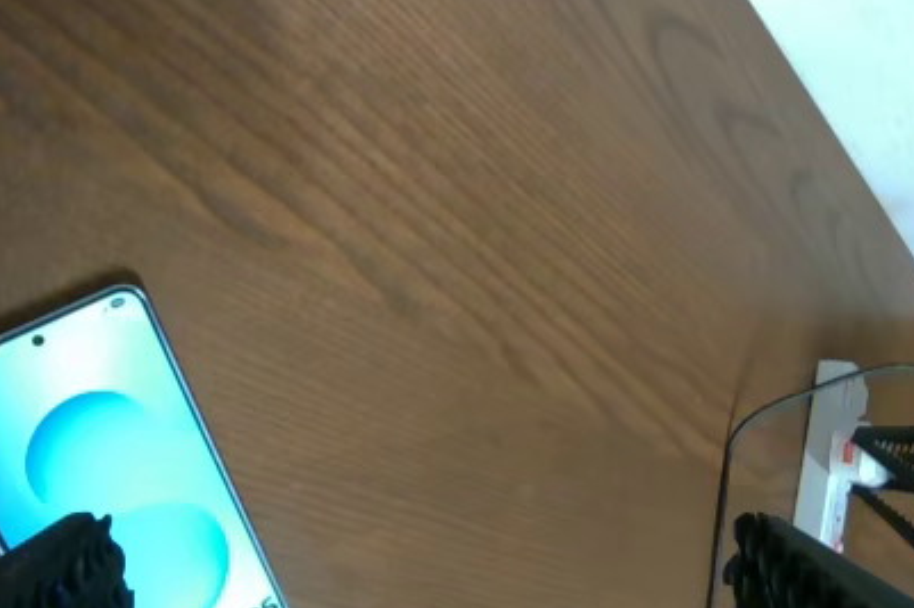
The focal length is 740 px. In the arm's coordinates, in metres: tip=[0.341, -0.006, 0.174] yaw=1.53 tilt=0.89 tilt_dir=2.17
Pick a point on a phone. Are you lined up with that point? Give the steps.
Phone: at (58, 408)
Where the gripper would land, going straight down: (28, 416)
Offset right in the image ≈ 0.009 m
Offset up in the image ≈ 0.001 m
Image right, in the arm's axes = (cos(yaw), sin(yaw)) = (cos(1.53), sin(1.53)) = (0.041, 0.999)
Image up, in the arm's axes = (-sin(yaw), cos(yaw)) = (-0.999, 0.041)
Move = offset right × image right + offset up × image up = 0.009 × (0.041, 0.999) + 0.001 × (-0.999, 0.041) = (-0.001, 0.009) m
New position = tip + move = (0.341, -0.006) + (-0.001, 0.009) = (0.340, 0.003) m
Distance to move = √((-0.001)² + 0.009²) = 0.009 m
Lined up (within 0.02 m)? 0.009 < 0.02, so yes
